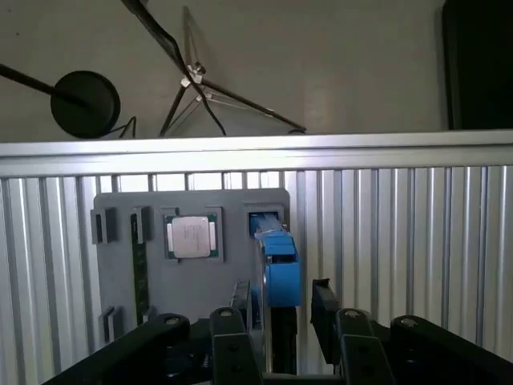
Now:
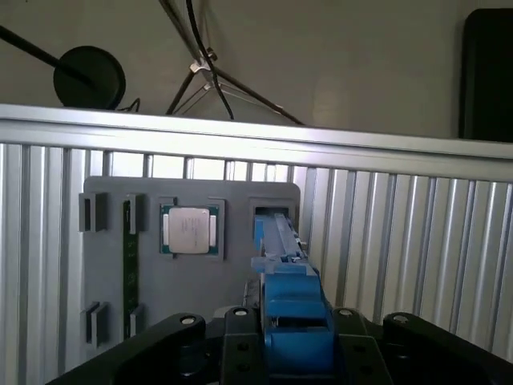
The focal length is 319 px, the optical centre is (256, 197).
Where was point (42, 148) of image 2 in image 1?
[57, 179]
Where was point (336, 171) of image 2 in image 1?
[323, 172]
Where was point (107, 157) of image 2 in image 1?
[114, 179]
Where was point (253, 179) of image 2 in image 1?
[248, 186]
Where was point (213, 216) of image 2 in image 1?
[212, 223]
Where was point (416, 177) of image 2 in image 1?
[396, 170]
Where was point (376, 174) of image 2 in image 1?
[359, 171]
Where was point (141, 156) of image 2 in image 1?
[145, 175]
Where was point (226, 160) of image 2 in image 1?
[222, 172]
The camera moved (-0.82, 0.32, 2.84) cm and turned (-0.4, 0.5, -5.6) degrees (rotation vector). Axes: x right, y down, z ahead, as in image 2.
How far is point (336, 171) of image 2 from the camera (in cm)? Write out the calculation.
In image 1: (323, 172)
Lens distortion: small
With the camera's turn undone = (323, 172) rotated by (0.4, -0.5, 5.6) degrees = (322, 176)
Parallax in x = 322 - 336 = -14 px
Pixels from centre = 322 - 256 = 66 px
Depth = (focal length * move right - pixels from centre * move ahead) / parallax = (319 * (-0.82) - 66 * 2.84) / (-14) = (-261.58 - 187.44) / (-14) = -449.02 / (-14) = 32.1 cm
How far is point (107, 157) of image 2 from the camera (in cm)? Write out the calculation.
In image 1: (114, 179)
Lens distortion: small
With the camera's turn undone = (114, 179) rotated by (0.4, -0.5, 5.6) degrees = (113, 163)
Parallax in x = 113 - 107 = 6 px, too small to triangulate
Depth ≈ 31.0 cm
